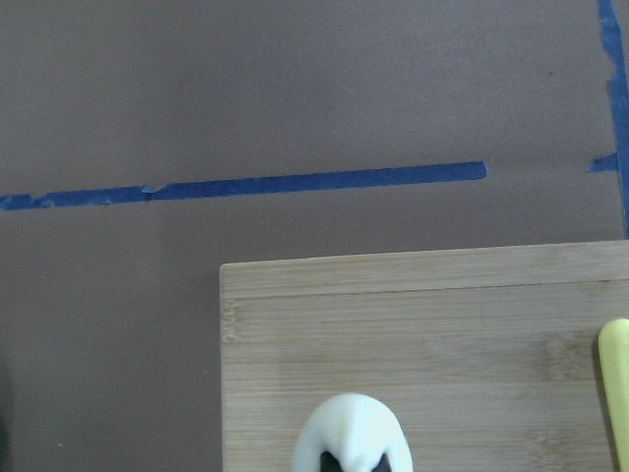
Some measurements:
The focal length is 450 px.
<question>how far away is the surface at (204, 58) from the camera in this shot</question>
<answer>11.2 in</answer>
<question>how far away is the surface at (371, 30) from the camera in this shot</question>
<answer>10.7 in</answer>
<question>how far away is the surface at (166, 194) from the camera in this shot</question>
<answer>10.9 in</answer>
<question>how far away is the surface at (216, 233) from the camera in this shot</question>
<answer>10.6 in</answer>
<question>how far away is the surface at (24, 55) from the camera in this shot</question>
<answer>11.9 in</answer>
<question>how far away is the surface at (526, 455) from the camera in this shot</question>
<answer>8.5 in</answer>
